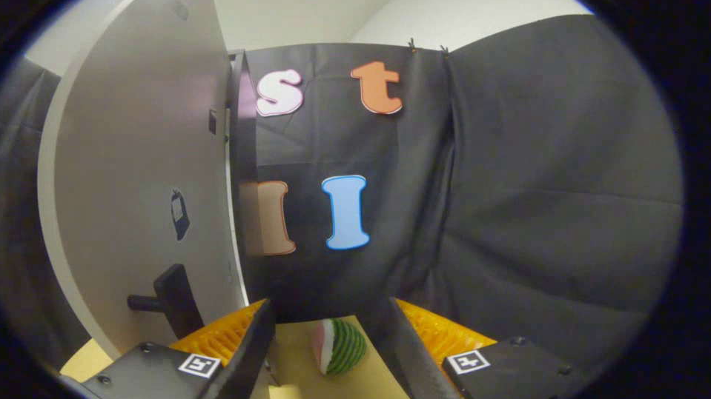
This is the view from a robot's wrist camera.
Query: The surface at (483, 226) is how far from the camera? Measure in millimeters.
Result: 829 mm from the camera.
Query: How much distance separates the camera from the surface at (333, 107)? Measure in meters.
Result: The surface at (333, 107) sits about 0.90 m away.
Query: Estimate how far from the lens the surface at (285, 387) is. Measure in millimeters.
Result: The camera is 473 mm from the surface at (285, 387).
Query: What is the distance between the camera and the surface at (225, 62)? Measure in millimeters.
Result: 329 mm.
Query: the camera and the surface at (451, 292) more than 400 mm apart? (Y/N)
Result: Y
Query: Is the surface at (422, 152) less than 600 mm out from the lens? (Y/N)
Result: N
